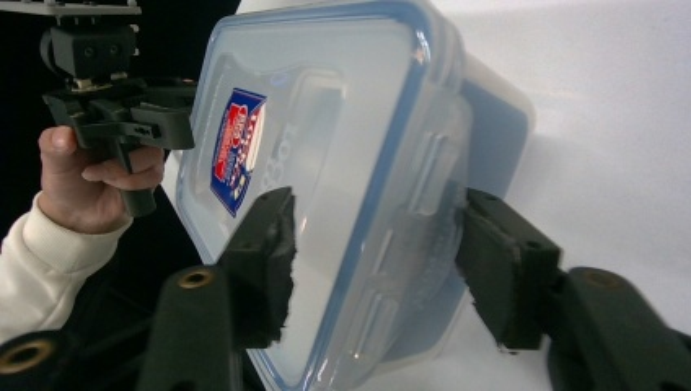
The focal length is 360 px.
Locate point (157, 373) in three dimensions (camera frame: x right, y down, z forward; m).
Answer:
(-0.025, 0.024, 0.048)

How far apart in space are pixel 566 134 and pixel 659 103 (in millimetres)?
28

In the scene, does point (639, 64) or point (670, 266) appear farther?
point (639, 64)

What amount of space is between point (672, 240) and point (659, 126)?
0.038 meters

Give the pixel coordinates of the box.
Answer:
[325,106]

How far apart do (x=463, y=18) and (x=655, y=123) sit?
110 mm

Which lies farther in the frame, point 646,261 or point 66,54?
point 66,54

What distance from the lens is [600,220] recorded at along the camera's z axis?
122mm

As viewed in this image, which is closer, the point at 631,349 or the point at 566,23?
the point at 631,349

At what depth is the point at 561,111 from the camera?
14.1cm

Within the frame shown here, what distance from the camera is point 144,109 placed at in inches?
8.19

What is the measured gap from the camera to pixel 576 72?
14.2 cm

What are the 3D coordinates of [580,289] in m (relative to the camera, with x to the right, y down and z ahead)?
(0.040, 0.016, 0.060)

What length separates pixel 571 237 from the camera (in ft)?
0.416

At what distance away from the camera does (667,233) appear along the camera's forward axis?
109 millimetres

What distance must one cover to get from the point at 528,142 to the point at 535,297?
0.325 ft

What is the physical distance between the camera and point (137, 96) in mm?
265

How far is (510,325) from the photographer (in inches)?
2.70
